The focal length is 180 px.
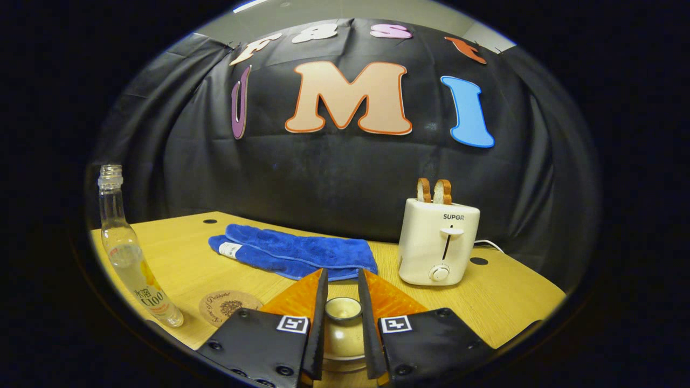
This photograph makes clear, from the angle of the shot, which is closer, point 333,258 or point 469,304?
point 469,304

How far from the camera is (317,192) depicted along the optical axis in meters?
0.52

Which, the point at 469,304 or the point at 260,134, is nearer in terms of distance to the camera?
the point at 469,304

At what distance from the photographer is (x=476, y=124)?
1.232 ft

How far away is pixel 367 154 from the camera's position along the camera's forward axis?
468mm

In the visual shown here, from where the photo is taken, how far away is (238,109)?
488 millimetres

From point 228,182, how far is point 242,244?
400mm

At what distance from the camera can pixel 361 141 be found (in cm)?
46.3

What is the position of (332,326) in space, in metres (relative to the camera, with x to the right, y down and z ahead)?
(-0.008, 0.088, 0.076)

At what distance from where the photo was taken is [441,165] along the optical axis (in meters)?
0.43

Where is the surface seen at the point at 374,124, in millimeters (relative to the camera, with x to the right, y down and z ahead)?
(83, -239, 446)

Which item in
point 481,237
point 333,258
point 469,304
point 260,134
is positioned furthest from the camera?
point 260,134

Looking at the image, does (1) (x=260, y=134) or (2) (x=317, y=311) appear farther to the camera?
(1) (x=260, y=134)

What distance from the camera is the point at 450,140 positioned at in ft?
1.34

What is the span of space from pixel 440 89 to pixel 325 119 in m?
0.40

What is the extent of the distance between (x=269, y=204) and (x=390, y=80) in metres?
0.63

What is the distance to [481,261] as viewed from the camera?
1.090ft

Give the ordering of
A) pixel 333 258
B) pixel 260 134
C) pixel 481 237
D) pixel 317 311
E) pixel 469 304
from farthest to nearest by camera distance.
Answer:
pixel 260 134 → pixel 481 237 → pixel 333 258 → pixel 469 304 → pixel 317 311

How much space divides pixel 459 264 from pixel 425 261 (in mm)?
67

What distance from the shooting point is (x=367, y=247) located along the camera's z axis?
0.40m

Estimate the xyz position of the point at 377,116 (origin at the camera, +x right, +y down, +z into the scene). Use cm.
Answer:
(9.1, -26.8, 44.0)

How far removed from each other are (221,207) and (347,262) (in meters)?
0.65

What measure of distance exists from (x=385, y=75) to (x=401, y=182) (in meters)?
0.41
